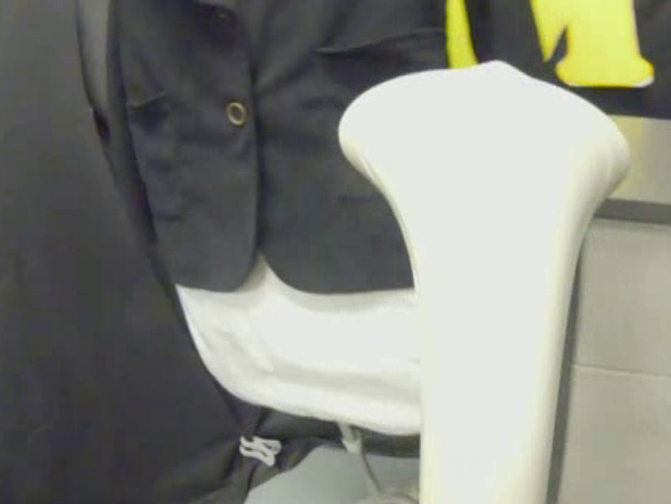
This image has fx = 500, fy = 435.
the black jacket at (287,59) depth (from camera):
0.374 m.
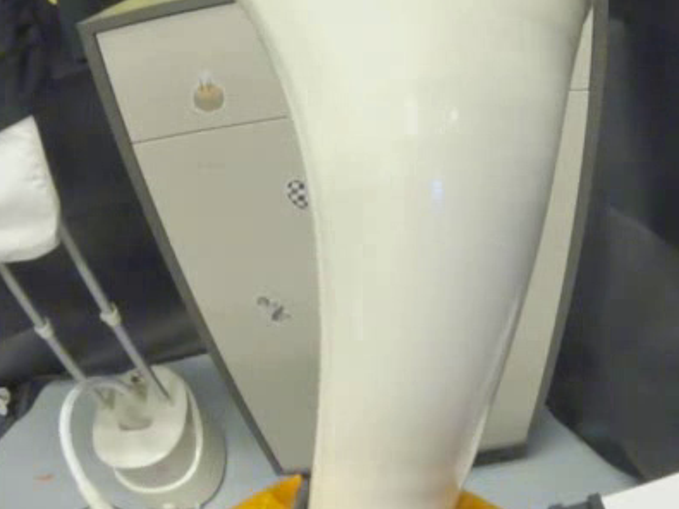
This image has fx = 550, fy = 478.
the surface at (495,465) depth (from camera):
1.115 m.
